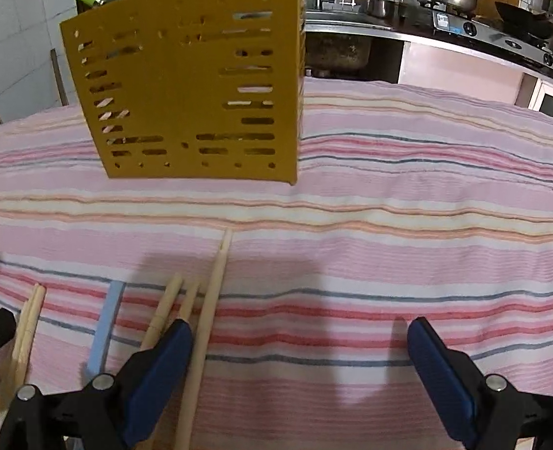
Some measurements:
From the camera's point of view, which is nearer: the point at (324, 65) or the point at (180, 406)? the point at (180, 406)
What's farther from the viewpoint: the point at (56, 371) or the point at (423, 16)? the point at (423, 16)
Between the point at (327, 155) and the point at (100, 397), how far is it? Report lengths in cm. 19.8 cm
Depth of the point at (327, 155) from the viewer? Report lengths in cm. 21.3 cm
is the point at (233, 235) more distant from the lens than the point at (100, 397)
Yes or no? yes
